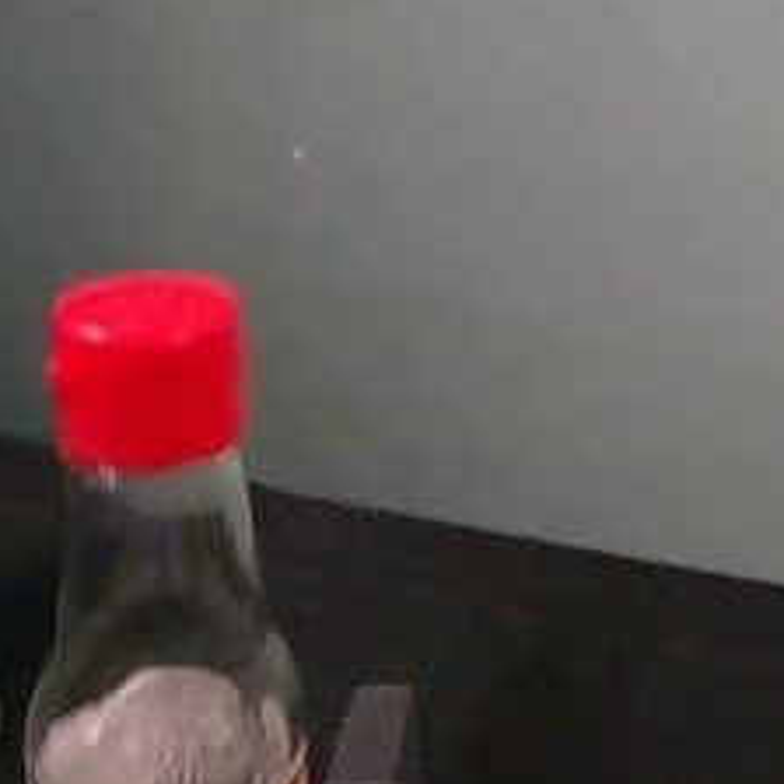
Tell me the width of the red cap in the real world.
=> 28mm
